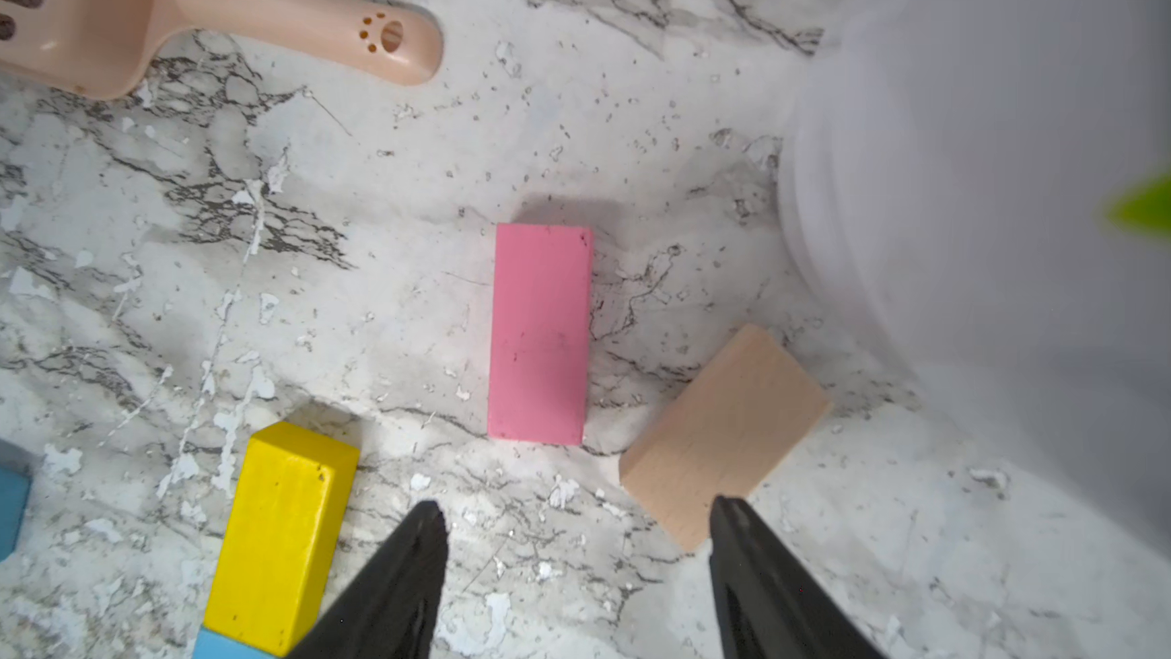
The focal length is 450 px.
If the robot kept only the right half of the image, would the yellow block at 297,467 still be visible?
Answer: No
If a visual-servo error is the pink block at 544,256's pixel position minus the tan block at 750,405's, does the x part of that error point right or left?
Answer: Left
Suppose a toy car drives from the yellow block at 297,467 straight to the photo's left side. Does it have to cross the middle of the photo?
Answer: No
If a plate must go to the right of both the tan block at 750,405 and the pink block at 544,256 in the image, which one must it go beside, the tan block at 750,405 or the pink block at 544,256?
Answer: The tan block
If objects were handed over in order from the top of the image to the bottom, which of the yellow block at 297,467 or the pink block at 544,256 would be handed over last?
Answer: The yellow block
If your eyes travel up the frame, which of the pink block at 544,256 or the tan block at 750,405 is the final one they meet?
Answer: The pink block
